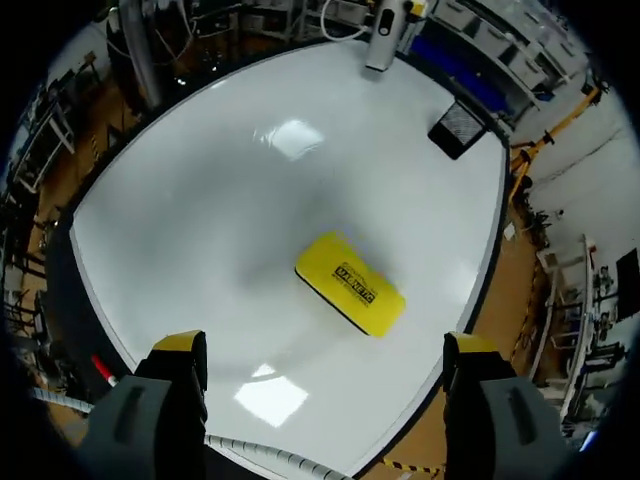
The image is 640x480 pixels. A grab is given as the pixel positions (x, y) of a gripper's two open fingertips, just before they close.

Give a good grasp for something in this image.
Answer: [[325, 314], [371, 261]]

